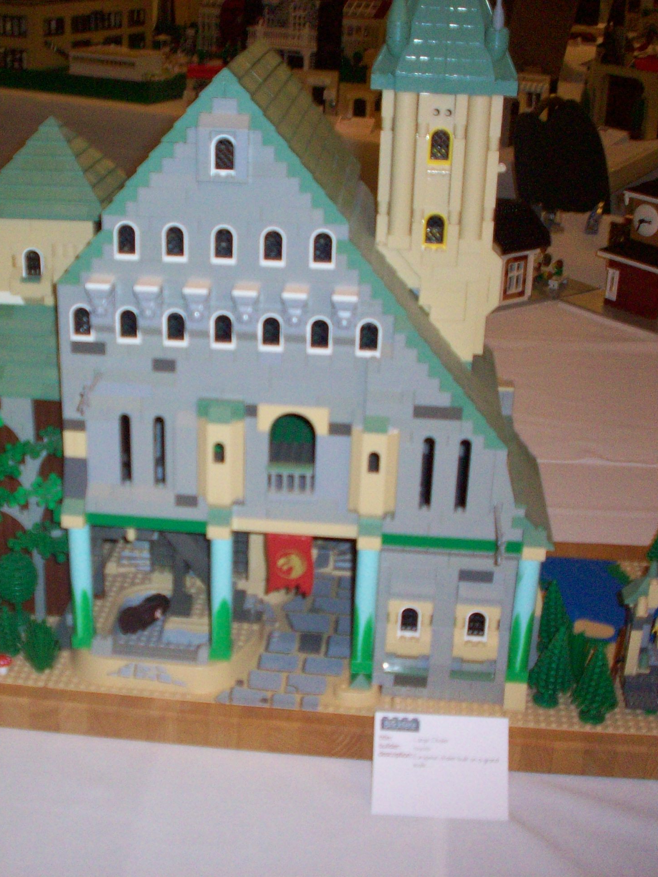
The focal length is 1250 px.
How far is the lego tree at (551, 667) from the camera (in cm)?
90.7
